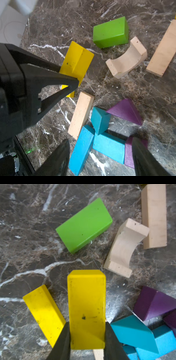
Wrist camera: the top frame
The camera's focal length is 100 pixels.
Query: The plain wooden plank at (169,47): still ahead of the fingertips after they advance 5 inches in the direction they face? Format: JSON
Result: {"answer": false}
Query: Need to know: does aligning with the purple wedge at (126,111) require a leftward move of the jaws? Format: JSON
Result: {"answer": false}
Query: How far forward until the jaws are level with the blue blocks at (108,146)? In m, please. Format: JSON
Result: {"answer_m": 0.046}
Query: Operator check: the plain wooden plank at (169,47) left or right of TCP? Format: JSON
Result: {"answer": "right"}
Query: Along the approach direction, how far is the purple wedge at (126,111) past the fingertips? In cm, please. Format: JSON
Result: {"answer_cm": 5.3}
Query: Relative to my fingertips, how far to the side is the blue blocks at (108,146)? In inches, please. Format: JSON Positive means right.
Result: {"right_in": 0.5}
